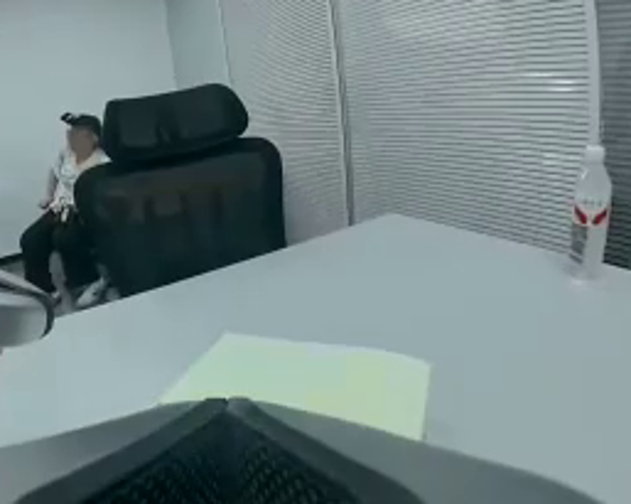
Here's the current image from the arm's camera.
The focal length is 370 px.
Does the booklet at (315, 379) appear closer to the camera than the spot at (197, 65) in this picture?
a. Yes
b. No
a
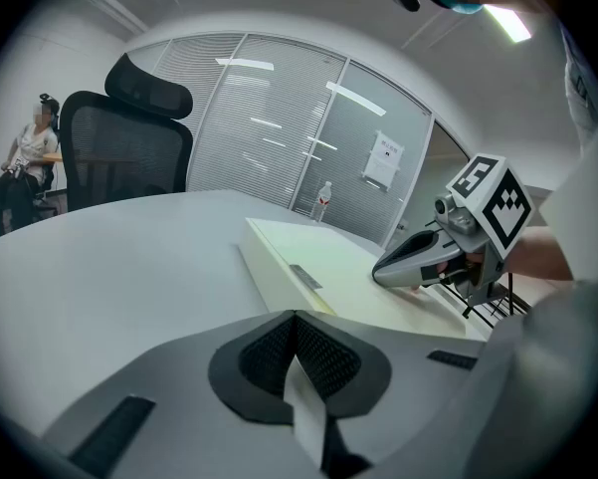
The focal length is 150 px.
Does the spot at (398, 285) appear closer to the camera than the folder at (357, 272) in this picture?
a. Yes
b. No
a
